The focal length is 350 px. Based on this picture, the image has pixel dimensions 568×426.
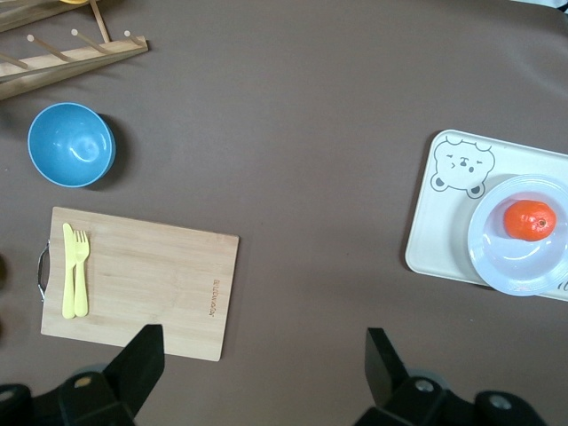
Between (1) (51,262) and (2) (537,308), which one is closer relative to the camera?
(1) (51,262)

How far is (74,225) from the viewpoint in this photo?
1.986ft

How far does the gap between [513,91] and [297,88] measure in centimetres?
39.1

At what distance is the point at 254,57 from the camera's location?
59.6 centimetres

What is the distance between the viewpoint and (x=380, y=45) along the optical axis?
1.970 feet

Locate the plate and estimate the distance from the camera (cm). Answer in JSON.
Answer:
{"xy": [506, 271], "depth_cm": 64.6}

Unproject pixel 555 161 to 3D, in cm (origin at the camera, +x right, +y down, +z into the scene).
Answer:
(49.6, -10.3, 63.0)

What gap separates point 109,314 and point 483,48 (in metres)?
0.83

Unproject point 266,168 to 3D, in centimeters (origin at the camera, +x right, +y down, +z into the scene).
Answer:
(-3.6, -8.7, 61.7)

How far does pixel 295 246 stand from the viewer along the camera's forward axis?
2.076 ft

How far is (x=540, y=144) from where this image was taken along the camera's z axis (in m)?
0.63

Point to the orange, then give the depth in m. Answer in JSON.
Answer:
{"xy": [530, 221], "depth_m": 0.579}

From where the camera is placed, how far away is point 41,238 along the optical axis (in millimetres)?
616

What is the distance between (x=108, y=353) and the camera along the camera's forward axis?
641 mm

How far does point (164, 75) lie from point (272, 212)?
0.30 m

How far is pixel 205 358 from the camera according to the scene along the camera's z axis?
2.096ft

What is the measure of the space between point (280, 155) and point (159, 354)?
19.60 inches

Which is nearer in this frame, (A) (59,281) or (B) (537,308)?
(A) (59,281)
